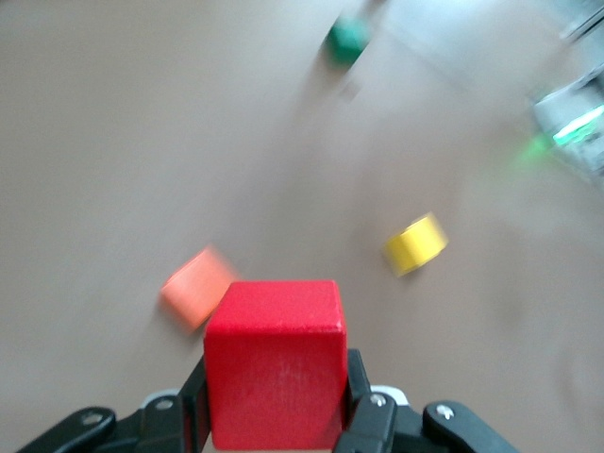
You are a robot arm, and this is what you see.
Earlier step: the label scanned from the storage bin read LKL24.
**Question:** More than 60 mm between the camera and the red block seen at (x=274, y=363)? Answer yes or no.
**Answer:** yes

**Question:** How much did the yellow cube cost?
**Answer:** I can't tell the yellow cube's price from a photo.

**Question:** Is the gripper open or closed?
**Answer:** The gripper is partly open, with its jaws on either side of a red block.

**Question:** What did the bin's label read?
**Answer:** It read LKL24.

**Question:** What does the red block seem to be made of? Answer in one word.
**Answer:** Wood

